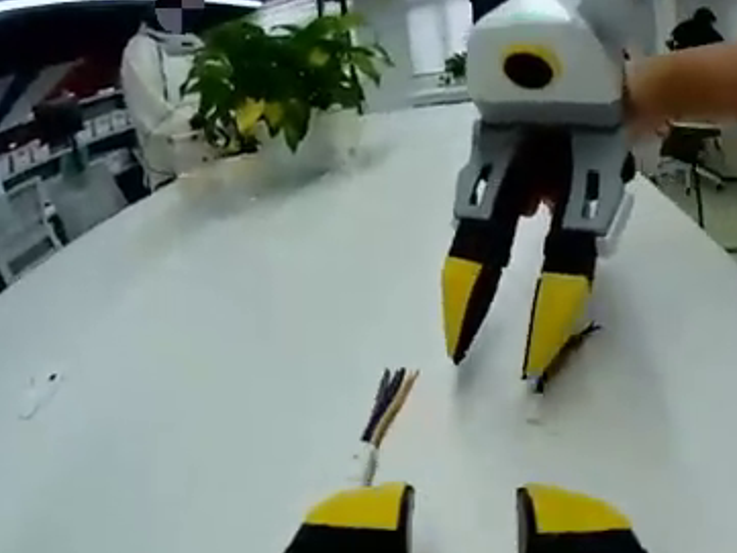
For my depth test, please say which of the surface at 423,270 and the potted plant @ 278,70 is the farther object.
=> potted plant @ 278,70
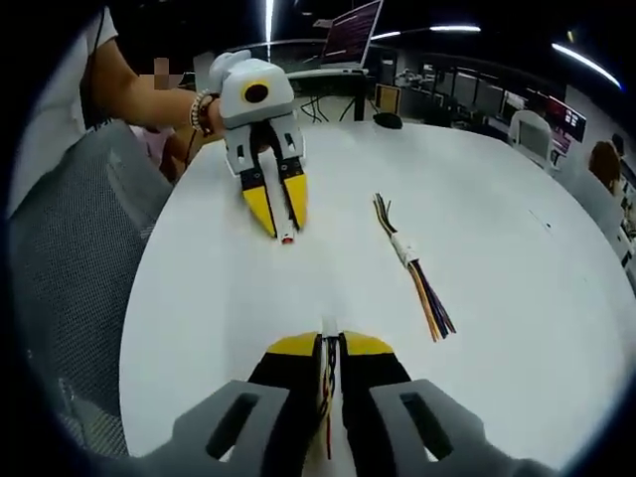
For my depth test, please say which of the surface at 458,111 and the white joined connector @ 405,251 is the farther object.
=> surface at 458,111
